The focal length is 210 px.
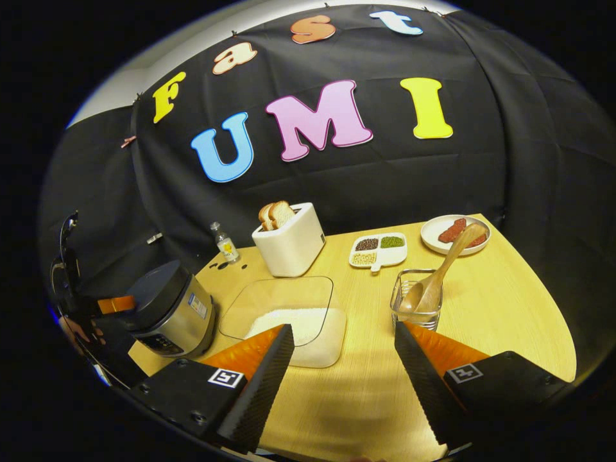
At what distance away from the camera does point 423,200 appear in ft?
2.396

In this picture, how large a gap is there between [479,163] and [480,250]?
514 mm

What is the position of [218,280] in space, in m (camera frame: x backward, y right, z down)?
(-0.736, -0.359, 0.215)

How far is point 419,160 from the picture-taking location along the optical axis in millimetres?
667

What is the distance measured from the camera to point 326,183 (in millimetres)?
789

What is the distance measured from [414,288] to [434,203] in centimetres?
58.5

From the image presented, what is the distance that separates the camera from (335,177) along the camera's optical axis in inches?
30.34

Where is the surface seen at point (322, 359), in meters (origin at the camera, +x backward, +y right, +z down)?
(-0.271, 0.014, 0.234)

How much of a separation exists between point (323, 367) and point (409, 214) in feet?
2.349

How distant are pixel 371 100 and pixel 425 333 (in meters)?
0.828

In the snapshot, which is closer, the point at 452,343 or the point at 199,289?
the point at 452,343

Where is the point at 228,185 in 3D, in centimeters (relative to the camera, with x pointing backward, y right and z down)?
(-88.1, -37.1, -23.4)

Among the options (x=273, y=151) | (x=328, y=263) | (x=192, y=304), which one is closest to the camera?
(x=192, y=304)

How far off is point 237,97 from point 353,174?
66.7 cm

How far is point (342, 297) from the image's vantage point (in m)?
0.452

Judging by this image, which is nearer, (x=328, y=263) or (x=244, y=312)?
(x=244, y=312)

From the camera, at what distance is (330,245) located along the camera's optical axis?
713 mm

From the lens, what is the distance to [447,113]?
54.6cm

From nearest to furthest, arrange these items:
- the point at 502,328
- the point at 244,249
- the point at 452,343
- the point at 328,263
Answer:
the point at 452,343 < the point at 502,328 < the point at 328,263 < the point at 244,249

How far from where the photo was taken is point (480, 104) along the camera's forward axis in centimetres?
46.5

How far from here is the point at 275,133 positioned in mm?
747

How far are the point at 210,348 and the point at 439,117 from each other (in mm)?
1141

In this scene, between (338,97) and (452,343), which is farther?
(338,97)
